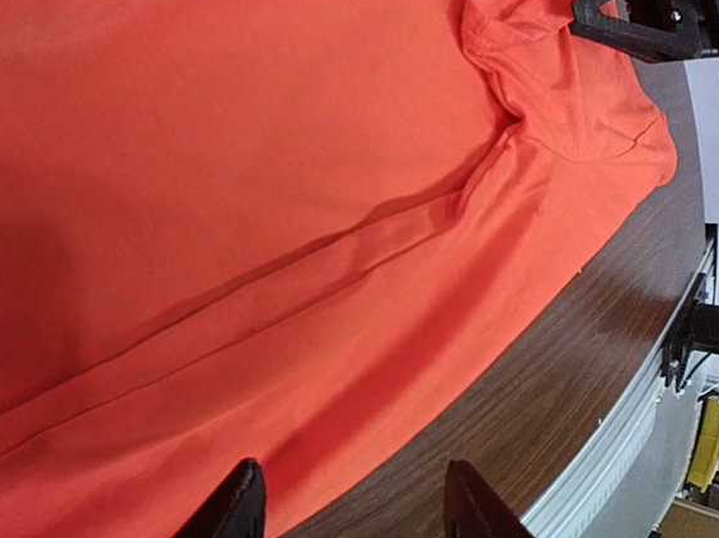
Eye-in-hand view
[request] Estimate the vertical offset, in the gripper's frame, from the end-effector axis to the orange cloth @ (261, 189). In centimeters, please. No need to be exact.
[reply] up 5
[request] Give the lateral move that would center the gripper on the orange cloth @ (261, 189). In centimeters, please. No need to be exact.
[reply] left 3
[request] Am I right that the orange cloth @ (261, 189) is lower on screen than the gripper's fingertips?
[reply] no
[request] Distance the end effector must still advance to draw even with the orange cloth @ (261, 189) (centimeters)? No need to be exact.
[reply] 7
